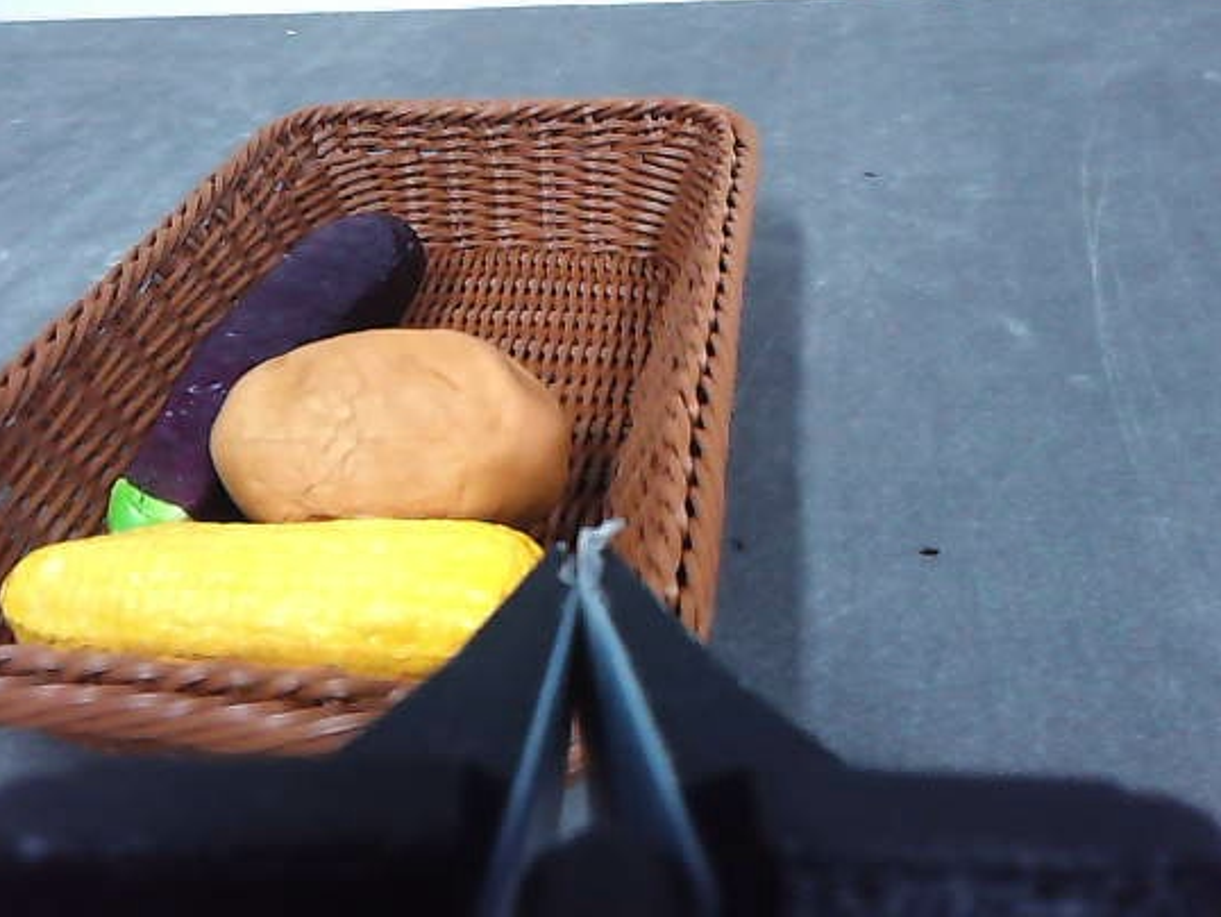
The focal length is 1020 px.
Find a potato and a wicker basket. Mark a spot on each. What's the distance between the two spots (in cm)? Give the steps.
Potato: at (371, 423), depth: about 23.9 cm
Wicker basket: at (582, 223), depth: about 40.7 cm
Difference in the image plane: about 8.5 cm
Depth difference = 40.7 - 23.9 = 16.8 cm
Total distance = sqrt(difference in the image plane^2 + depth difference^2) = sqrt(8.5^2 + 16.8^2) = 18.8 cm
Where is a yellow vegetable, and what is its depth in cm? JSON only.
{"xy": [371, 598], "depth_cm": 21.4}
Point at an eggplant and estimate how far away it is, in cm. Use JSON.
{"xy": [350, 275], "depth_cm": 33.4}
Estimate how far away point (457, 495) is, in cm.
23.8
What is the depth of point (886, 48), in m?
0.601
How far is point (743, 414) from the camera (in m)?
0.338
